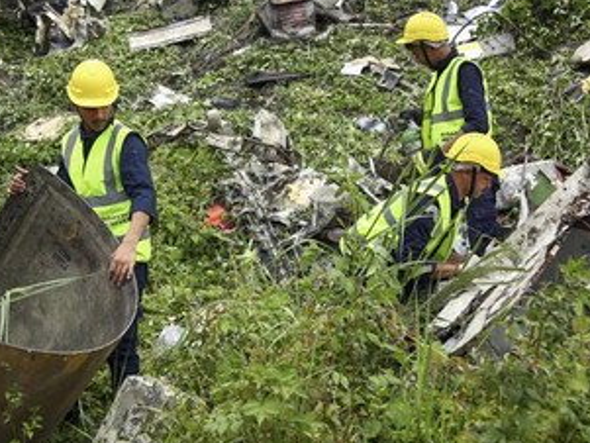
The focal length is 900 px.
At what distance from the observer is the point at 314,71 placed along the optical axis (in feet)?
22.0

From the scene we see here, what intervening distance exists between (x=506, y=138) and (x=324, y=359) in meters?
3.26

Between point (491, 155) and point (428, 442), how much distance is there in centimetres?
166

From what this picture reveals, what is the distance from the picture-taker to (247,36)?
7365mm

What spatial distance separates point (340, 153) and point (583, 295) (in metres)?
3.26

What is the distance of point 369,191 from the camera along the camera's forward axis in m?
5.20

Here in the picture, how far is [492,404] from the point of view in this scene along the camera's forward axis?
243 centimetres

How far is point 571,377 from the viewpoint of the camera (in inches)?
85.9

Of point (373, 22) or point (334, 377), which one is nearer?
point (334, 377)

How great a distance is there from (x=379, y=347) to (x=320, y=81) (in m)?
3.94

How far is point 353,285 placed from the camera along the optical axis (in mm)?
2876

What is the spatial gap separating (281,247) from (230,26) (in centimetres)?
334

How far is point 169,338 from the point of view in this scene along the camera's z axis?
372cm

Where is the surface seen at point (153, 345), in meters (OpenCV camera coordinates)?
(-0.58, 0.51, 3.70)

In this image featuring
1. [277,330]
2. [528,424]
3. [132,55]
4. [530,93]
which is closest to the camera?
[528,424]

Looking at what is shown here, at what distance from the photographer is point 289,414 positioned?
2427mm

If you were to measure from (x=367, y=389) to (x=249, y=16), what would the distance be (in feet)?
17.6

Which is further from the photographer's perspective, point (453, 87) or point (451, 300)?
point (453, 87)

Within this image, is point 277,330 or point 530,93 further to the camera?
point 530,93

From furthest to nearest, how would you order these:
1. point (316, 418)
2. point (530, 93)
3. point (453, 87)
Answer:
point (530, 93) → point (453, 87) → point (316, 418)

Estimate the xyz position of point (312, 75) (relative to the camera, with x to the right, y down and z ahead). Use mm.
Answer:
(124, -1079, 6695)

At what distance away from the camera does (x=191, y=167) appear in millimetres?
5393

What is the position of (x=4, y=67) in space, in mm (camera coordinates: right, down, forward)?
(-2328, -1236, 6994)
